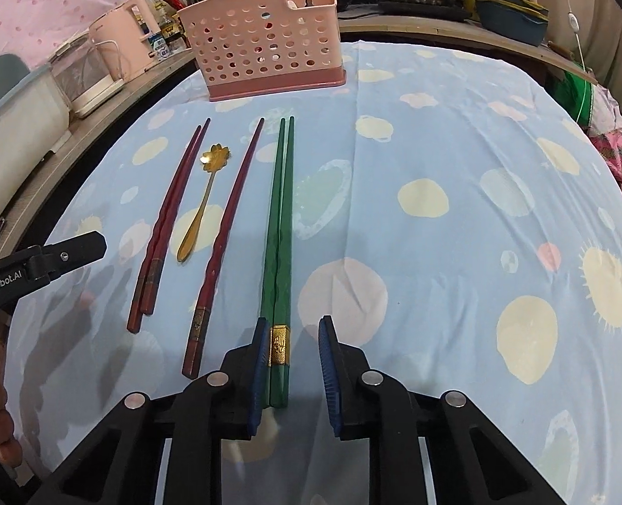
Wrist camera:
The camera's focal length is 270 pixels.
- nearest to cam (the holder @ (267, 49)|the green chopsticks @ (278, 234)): the green chopsticks
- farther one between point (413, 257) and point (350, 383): point (413, 257)
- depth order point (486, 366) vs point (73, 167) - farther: point (73, 167)
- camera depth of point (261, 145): 22.7 centimetres
